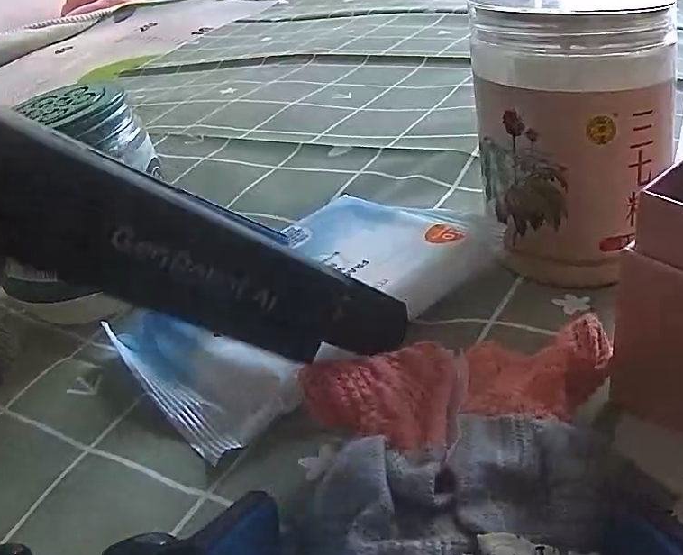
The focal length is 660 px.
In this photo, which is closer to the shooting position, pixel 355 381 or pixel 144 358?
pixel 355 381

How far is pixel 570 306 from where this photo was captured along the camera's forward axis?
220 millimetres

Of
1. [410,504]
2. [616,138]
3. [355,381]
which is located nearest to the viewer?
[410,504]

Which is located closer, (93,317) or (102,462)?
(102,462)

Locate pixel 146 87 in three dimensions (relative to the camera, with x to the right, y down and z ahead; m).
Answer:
(-0.178, -0.171, 0.575)

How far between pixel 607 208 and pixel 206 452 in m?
0.15

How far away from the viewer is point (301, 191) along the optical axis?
0.32 m

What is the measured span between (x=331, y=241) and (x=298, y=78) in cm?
28.5

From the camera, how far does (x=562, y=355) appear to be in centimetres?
17.5

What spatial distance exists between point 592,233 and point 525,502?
121 mm

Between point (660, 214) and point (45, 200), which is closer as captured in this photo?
point (45, 200)

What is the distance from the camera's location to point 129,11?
109.6 cm

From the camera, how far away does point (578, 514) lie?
12.3 centimetres

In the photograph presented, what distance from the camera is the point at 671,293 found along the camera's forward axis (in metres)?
0.15

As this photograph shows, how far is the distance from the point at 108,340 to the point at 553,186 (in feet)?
0.56

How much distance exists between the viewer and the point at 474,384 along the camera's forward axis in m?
0.17

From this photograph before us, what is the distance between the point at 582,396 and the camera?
0.17 m

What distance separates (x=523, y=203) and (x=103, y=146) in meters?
0.16

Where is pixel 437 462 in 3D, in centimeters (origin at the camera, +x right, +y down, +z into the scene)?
(2.0, 3.8, 13.6)

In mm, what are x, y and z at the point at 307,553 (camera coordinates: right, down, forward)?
(-8, 55, 127)

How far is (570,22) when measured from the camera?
7.43 inches

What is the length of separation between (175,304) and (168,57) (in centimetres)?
62.8

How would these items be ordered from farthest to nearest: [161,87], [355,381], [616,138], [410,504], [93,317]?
[161,87] > [93,317] > [616,138] > [355,381] > [410,504]
